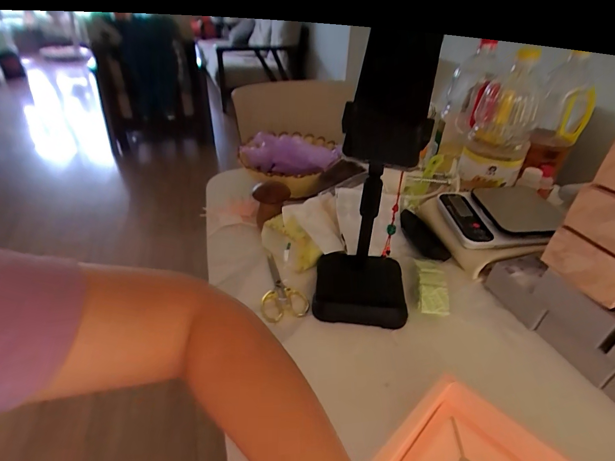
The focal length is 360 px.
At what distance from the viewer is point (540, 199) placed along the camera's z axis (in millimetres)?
691

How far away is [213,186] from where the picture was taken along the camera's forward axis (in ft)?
2.463

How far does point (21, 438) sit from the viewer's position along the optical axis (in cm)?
101.0

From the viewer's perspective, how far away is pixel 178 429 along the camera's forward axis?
3.631 ft

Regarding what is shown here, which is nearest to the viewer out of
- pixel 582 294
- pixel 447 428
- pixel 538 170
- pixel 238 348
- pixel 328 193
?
pixel 238 348

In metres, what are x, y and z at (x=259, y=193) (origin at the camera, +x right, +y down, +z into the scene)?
(-0.078, -0.059, 0.576)

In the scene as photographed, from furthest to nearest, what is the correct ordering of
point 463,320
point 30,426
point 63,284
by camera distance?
point 30,426
point 463,320
point 63,284

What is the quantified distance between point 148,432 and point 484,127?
4.049ft

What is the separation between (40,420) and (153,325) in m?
1.168

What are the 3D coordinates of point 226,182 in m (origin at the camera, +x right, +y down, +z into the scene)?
(-0.167, -0.098, 0.732)

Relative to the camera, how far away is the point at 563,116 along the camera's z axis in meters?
0.632

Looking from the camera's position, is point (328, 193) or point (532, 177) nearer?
point (328, 193)

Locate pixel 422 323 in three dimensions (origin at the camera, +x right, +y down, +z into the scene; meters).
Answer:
(0.146, 0.119, 0.454)

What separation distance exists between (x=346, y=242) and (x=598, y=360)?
0.320m

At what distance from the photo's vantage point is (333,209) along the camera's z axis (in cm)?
54.9

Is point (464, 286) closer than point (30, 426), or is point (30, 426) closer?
point (464, 286)

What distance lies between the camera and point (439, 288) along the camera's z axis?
18.32 inches

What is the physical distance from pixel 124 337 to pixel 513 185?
2.129 ft

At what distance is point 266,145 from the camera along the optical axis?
28.14 inches

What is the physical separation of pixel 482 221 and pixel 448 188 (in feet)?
0.315

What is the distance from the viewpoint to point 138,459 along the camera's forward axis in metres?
1.053

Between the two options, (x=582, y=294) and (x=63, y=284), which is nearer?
(x=63, y=284)

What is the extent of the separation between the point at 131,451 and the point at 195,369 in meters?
1.061
